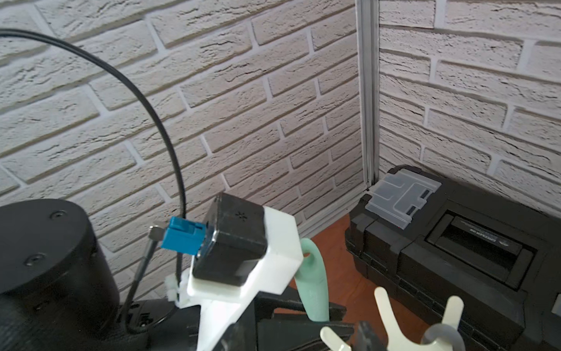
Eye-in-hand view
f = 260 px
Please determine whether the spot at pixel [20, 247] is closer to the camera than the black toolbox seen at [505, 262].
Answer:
Yes
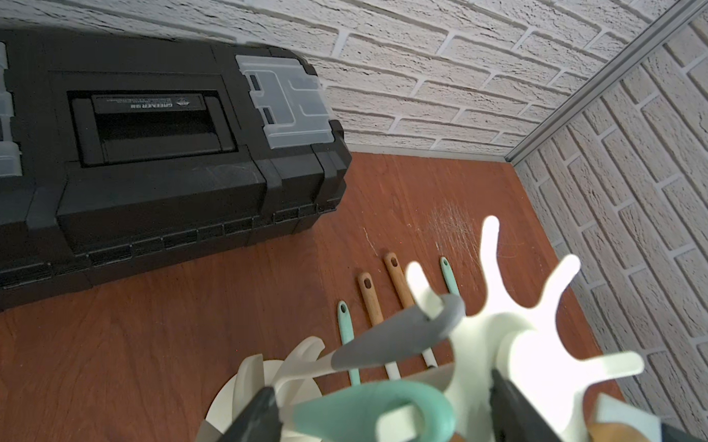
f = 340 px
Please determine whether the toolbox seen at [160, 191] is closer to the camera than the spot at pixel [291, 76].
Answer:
Yes
